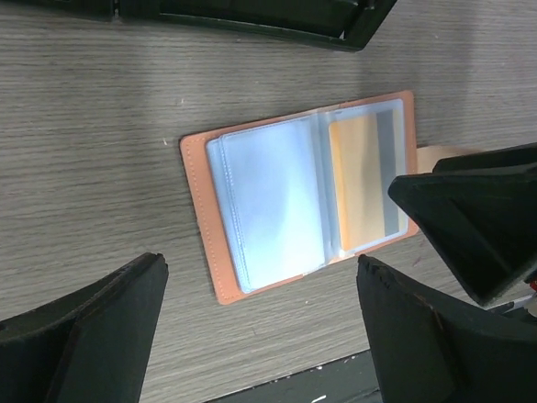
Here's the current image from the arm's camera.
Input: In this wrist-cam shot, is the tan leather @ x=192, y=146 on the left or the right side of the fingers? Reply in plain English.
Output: Confirmed: left.
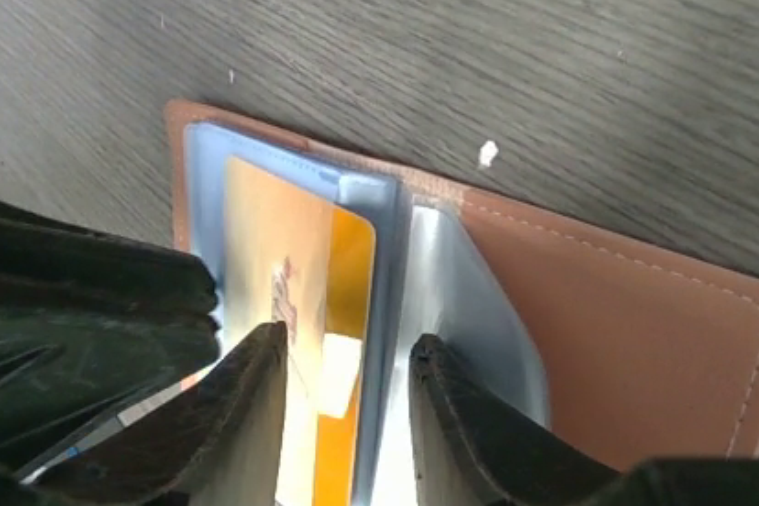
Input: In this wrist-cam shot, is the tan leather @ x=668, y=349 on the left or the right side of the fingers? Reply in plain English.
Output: Confirmed: right.
